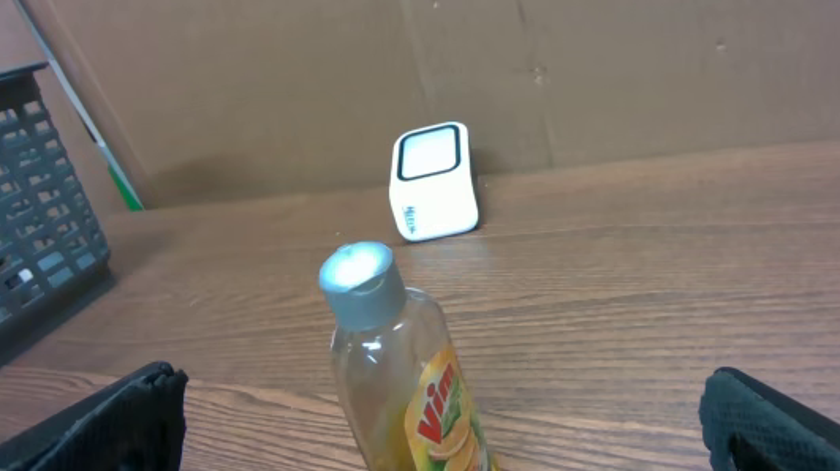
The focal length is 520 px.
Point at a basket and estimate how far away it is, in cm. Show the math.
Location: (30, 242)
Endpoints: (32, 67), (32, 327)
Apparent size = 327 − 67 = 260 px
Physical size ≈ 30.0 cm
Depth = focal length × physical size / apparent size = 520 × 30.0 / 260 = 60.0 cm
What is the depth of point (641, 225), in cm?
47.1
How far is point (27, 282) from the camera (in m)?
0.567
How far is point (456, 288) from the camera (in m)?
0.459
